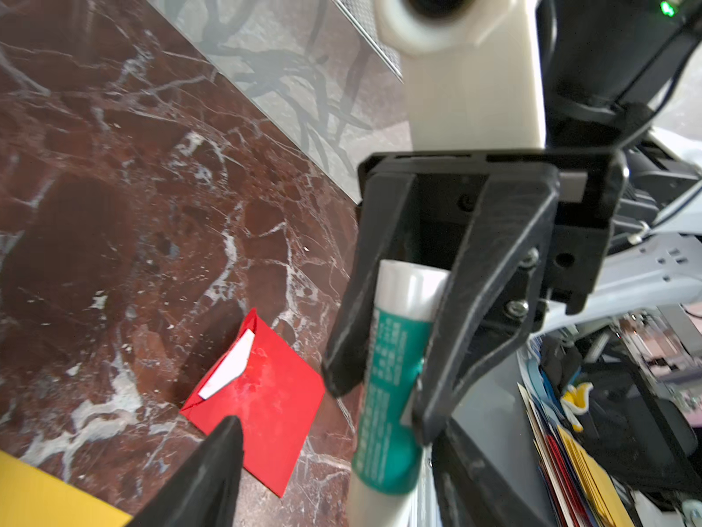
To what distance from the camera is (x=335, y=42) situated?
1.704ft

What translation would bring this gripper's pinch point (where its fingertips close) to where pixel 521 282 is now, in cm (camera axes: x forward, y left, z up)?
(1.2, -6.5, 4.4)

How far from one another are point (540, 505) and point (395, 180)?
0.630 metres

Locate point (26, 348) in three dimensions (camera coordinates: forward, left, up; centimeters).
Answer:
(18.4, 21.5, -5.3)

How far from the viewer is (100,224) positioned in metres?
0.251

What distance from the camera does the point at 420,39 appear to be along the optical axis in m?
0.090

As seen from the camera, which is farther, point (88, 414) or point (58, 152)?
point (58, 152)

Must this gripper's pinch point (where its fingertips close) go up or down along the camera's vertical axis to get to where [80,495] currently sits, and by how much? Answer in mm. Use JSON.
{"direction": "down", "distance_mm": 81}

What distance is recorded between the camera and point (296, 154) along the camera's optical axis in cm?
53.1

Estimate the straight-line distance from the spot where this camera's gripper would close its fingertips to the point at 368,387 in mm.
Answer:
16

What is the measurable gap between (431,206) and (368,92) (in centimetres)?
51.8

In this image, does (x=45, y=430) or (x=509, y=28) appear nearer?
(x=509, y=28)

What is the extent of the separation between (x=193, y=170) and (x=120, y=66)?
155 mm

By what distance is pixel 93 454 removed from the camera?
7.23 inches

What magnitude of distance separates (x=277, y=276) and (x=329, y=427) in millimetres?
170

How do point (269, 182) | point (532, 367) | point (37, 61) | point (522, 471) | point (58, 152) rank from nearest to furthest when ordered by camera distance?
point (58, 152) < point (37, 61) < point (269, 182) < point (522, 471) < point (532, 367)

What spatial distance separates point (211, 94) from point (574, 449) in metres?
0.841

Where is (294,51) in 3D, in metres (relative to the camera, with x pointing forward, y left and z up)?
(0.538, 0.106, 0.366)

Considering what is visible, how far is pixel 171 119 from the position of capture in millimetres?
367

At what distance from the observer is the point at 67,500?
0.166m

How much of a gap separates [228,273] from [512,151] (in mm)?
287

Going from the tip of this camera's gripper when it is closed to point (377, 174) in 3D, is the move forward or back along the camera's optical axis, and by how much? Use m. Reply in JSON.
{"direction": "forward", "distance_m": 0.032}

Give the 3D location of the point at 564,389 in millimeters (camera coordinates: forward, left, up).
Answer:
(704, -490, -271)

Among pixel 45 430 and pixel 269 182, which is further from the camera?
pixel 269 182

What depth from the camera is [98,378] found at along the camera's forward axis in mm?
203

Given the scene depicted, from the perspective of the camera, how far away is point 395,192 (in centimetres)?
11.6

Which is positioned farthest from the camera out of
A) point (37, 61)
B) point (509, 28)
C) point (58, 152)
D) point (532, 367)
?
point (532, 367)
